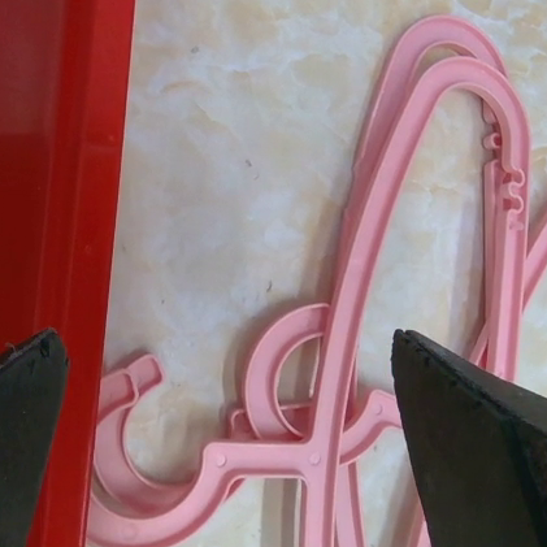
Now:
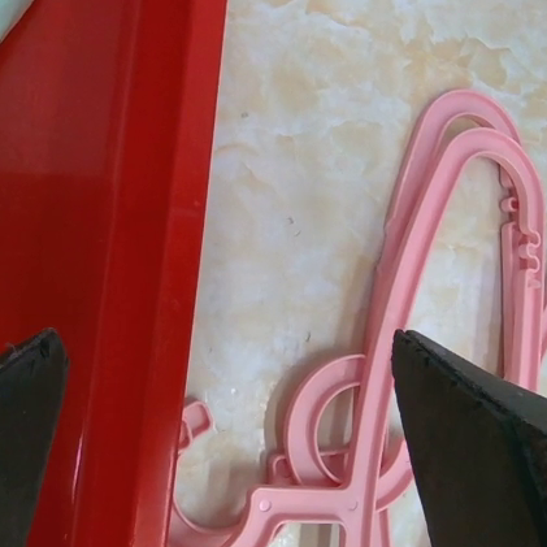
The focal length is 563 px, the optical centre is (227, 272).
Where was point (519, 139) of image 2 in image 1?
[503, 69]
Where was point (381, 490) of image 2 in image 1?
[347, 444]
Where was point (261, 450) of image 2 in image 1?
[220, 403]
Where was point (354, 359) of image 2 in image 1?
[317, 308]
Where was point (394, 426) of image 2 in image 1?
[362, 379]
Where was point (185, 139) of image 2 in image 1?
[96, 68]
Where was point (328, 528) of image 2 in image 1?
[293, 482]
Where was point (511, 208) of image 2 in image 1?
[494, 145]
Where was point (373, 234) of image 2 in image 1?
[340, 176]
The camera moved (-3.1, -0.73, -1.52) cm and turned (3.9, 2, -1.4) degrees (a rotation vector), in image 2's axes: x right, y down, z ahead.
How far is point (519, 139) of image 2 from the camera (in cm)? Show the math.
Match in image 1: (503, 69)
Lens distortion: small
With the camera's turn undone = (503, 69) rotated by (-3.9, -2, 1.4) degrees = (478, 120)
Parallax in x = 478 - 519 = -41 px
Pixels from centre = 478 - 227 = 251 px
Depth = (focal length · move right - pixels from centre · move ahead) / parallax = (563 · (-3.1) - 251 · (-1.52)) / (-41) = (-1745.3 - (-381.52)) / (-41) = -1363.78 / (-41) = 33.3 cm
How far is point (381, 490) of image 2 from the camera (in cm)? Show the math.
Match in image 1: (347, 444)
Lens distortion: small
With the camera's turn undone = (347, 444) rotated by (-3.9, -2, 1.4) degrees = (324, 488)
Parallax in x = 324 - 381 = -57 px
Pixels from centre = 324 - 227 = 97 px
Depth = (focal length · move right - pixels from centre · move ahead) / parallax = (563 · (-3.1) - 97 · (-1.52)) / (-57) = (-1745.3 - (-147.44)) / (-57) = -1597.86 / (-57) = 28.0 cm
